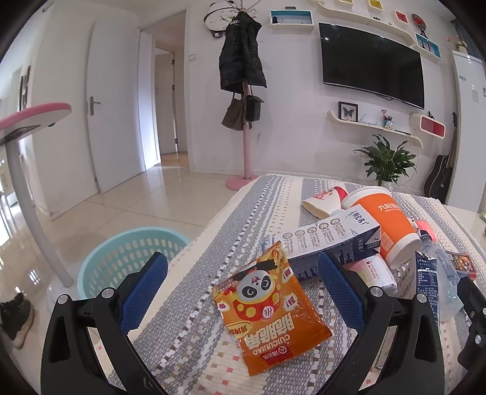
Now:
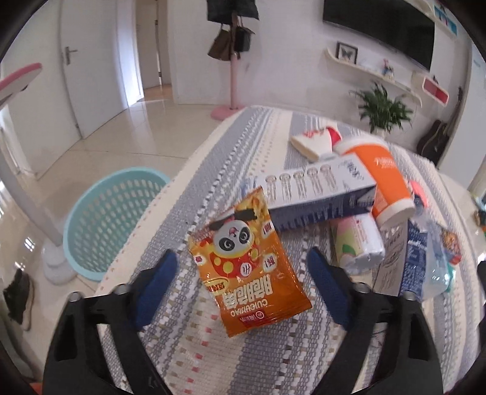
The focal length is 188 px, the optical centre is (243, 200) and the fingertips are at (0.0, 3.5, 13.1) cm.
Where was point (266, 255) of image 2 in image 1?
[287, 297]
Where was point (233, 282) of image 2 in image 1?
[256, 325]
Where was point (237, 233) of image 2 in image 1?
[260, 281]
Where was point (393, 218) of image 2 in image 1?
[401, 254]
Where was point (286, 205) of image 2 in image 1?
[302, 255]
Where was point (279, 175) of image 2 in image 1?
[295, 231]
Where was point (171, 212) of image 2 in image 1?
[194, 267]
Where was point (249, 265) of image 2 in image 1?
[271, 308]
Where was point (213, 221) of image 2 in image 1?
[237, 273]
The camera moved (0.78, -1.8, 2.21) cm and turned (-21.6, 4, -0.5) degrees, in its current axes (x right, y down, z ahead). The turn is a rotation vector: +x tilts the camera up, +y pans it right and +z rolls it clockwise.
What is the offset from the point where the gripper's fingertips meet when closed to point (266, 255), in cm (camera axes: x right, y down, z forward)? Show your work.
Match in image 1: (287, 297)
Lens distortion: too large to triangulate
Estimated depth ≈ 13.5 cm
Right of the camera ≈ 1.7 cm
Down from the camera ≈ 4.1 cm
Offset = (right, down, depth) − fingertips = (1.7, 4.1, 13.5) − (0.0, 3.5, 13.1) = (1.7, 0.6, 0.4) cm
Between the fingers? yes
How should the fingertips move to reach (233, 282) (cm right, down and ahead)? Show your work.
Match in image 1: (256, 325)
Lens distortion: too large to triangulate
Estimated depth ≈ 14.4 cm
Right of the camera ≈ -0.8 cm
Down from the camera ≈ 6.7 cm
Offset = (right, down, depth) − fingertips = (-0.8, 6.7, 14.4) − (0.0, 3.5, 13.1) = (-0.8, 3.2, 1.3) cm
Between the fingers? no
